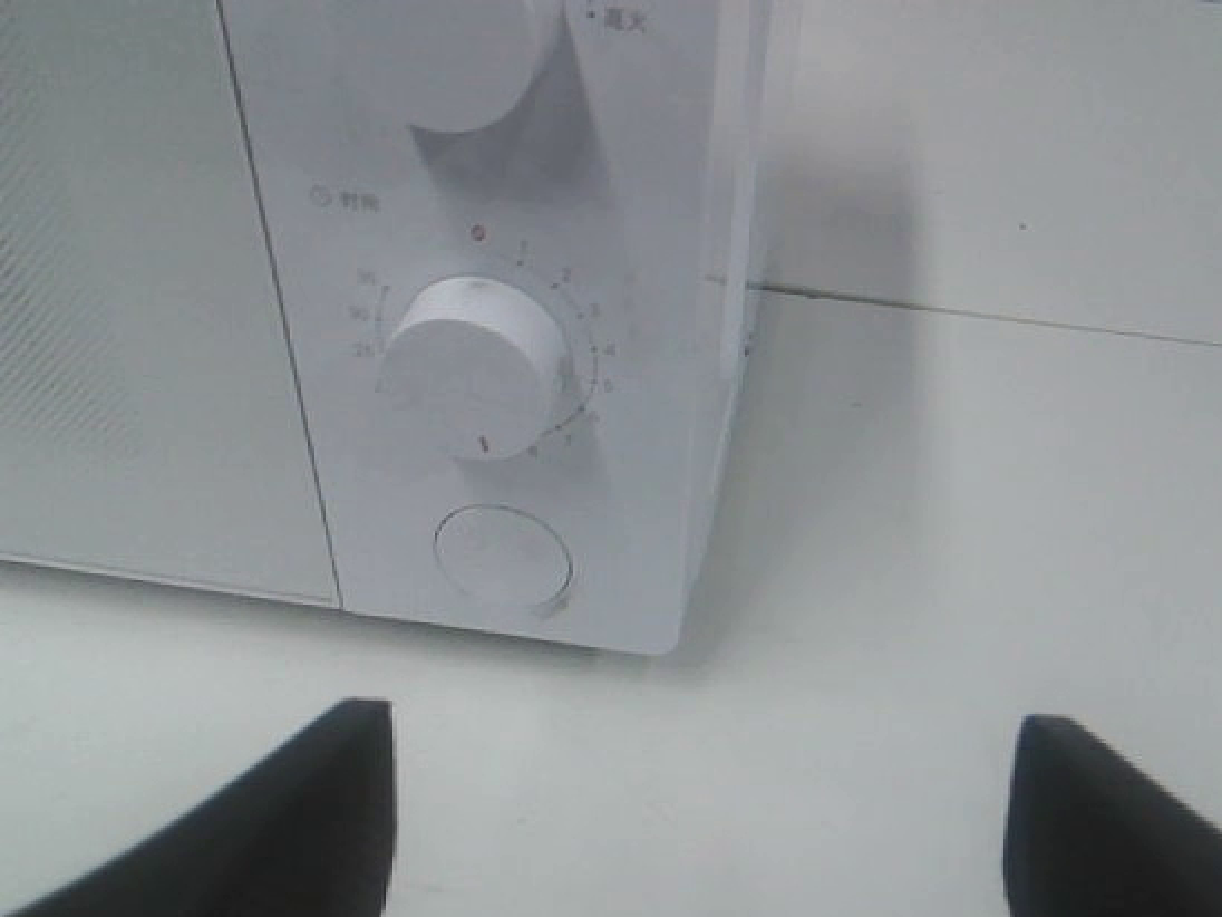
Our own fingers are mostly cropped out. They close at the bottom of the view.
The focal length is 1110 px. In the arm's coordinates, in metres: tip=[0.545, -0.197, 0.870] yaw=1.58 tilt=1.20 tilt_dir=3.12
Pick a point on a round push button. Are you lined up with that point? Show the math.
Round push button: at (502, 556)
Spot straight below the gripper: below the picture
Gap right in the picture ≈ -0.048 m
Gap up in the picture ≈ 0.140 m
Picture right, in the arm's axes = (cos(yaw), sin(yaw)) = (cos(1.58), sin(1.58)) = (-0.009, 1.000)
Picture up, in the arm's axes = (-sin(yaw), cos(yaw)) = (-1.000, -0.009)
Move = gap right * picture right + gap up * picture up = -0.048 * (-0.009, 1.000) + 0.140 * (-1.000, -0.009) = (-0.140, -0.049) m
Target = tip + move = (0.545, -0.197) + (-0.140, -0.049) = (0.405, -0.246) m
Distance to move = sqrt((-0.140)^2 + (-0.049)^2) = 0.148 m
Lined up (within 0.02 m)? 0.148 >= 0.02, so no
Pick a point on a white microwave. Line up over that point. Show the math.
White microwave: at (373, 280)
Spot straight below the gripper: below the picture
Gap right in the picture ≈ -0.074 m
Gap up in the picture ≈ 0.150 m
Picture right, in the arm's axes = (cos(yaw), sin(yaw)) = (cos(1.58), sin(1.58)) = (-0.009, 1.000)
Picture up, in the arm's axes = (-sin(yaw), cos(yaw)) = (-1.000, -0.009)
Move = gap right * picture right + gap up * picture up = -0.074 * (-0.009, 1.000) + 0.150 * (-1.000, -0.009) = (-0.149, -0.075) m
Target = tip + move = (0.545, -0.197) + (-0.149, -0.075) = (0.396, -0.272) m
Distance to move = sqrt((-0.149)^2 + (-0.075)^2) = 0.167 m
Lined up before moving (within 0.02 m)? 0.167 >= 0.02, so no
